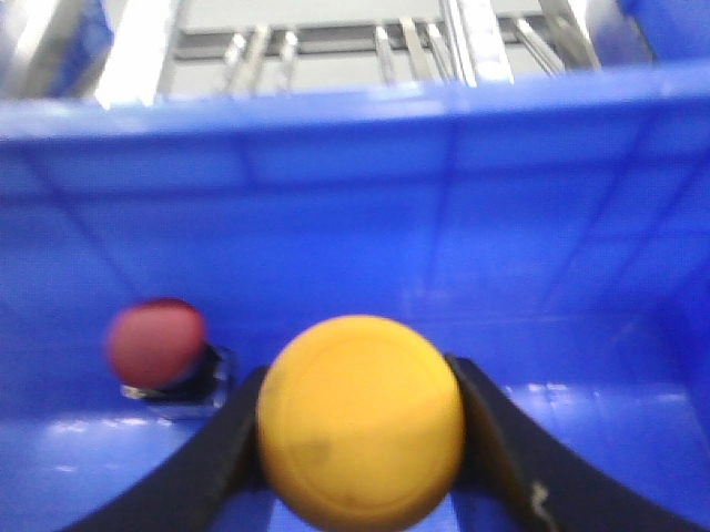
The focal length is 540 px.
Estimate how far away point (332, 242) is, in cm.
20.6
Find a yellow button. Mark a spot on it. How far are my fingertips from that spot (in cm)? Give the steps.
Where the fingertips would meet: pixel (362, 402), depth ≈ 11.7 cm
Yellow button: pixel (361, 410), depth ≈ 9.2 cm
Ahead = object depth - fingertip depth = 9.2 - 11.7 = -2.5 cm
Right of the fingertips ≈ 0.0 cm
Down from the fingertips ≈ -0.6 cm
Distance = √(ahead² + right² + down²) = √((-2.5)² + 0.0² + (-0.6)²) = 2.6 cm
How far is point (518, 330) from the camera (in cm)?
27.9
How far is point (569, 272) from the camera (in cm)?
23.6
